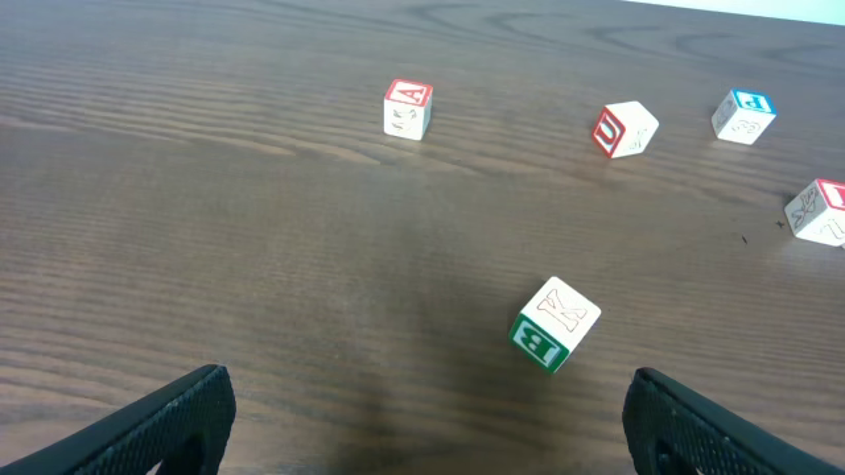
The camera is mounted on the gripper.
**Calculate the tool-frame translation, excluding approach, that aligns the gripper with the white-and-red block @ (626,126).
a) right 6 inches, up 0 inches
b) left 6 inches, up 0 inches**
a)

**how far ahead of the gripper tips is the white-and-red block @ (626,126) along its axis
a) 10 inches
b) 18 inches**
a)

